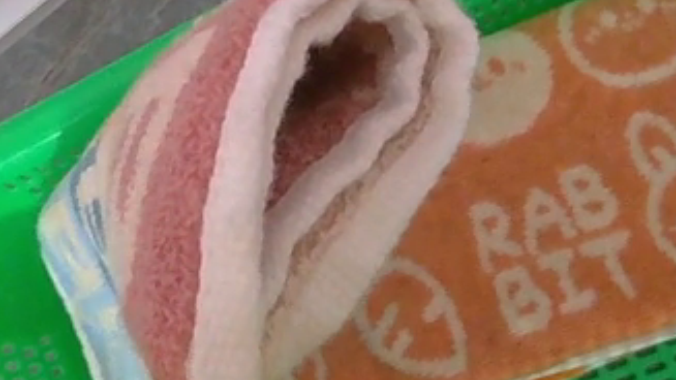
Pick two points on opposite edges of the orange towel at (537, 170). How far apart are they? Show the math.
Physical size ≈ 12.1 cm
Opposite edges: (487, 39), (608, 355)
Apparent size = √((608 - 487)² + (355 - 39)²) = 338 px
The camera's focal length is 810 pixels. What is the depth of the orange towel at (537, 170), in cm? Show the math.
Distance = focal length × physical size / apparent size = 810 × 12.1 / 338 = 29.0 cm
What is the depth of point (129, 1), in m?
0.398
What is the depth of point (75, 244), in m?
0.303
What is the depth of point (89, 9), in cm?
40.3
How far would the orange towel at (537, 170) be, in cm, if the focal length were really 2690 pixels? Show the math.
Distance = focal length × physical size / apparent size = 2690 × 12.1 / 338 = 96.3 cm
